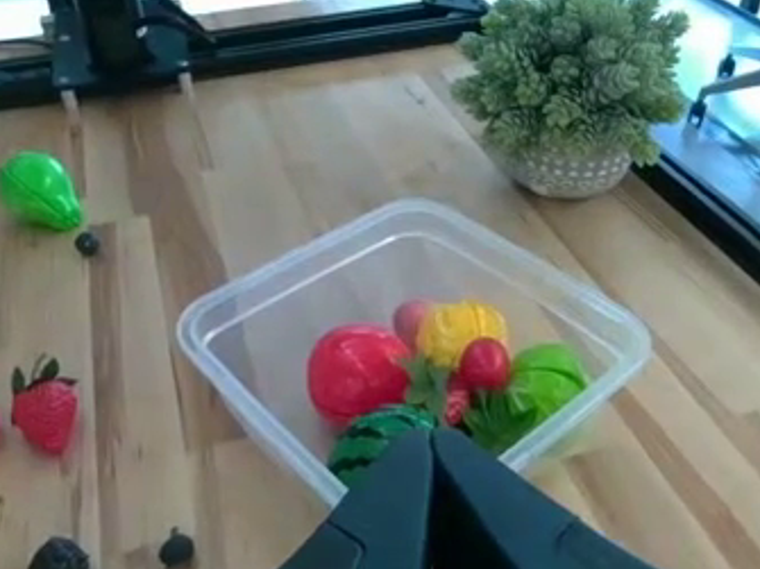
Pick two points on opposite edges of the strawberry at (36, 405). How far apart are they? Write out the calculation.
Actual size ~ 3.1 cm
Edges: (12, 405), (76, 405)
Size in pixels = 76 - 12 = 64 px
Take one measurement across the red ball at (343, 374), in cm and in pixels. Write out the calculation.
Actual size ~ 5.3 cm
Edges: (309, 389), (408, 349)
Size in pixels = sqrt((408 - 309)**2 + (389 - 349)**2) = 107 px
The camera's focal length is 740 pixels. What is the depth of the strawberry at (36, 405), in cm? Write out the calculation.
Distance from the camera = focal length * actual size / size in pixels = 740 * 3.1 / 64 = 35.8 cm
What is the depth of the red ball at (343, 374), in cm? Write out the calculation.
Distance from the camera = focal length * actual size / size in pixels = 740 * 5.3 / 107 = 36.7 cm
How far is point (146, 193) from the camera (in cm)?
56.1
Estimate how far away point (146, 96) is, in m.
0.691
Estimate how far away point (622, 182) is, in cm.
55.9
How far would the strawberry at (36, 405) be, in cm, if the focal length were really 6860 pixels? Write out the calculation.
Distance from the camera = focal length * actual size / size in pixels = 6860 * 3.1 / 64 = 332.3 cm
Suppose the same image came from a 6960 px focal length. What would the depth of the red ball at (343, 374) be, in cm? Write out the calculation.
Distance from the camera = focal length * actual size / size in pixels = 6960 * 5.3 / 107 = 344.7 cm
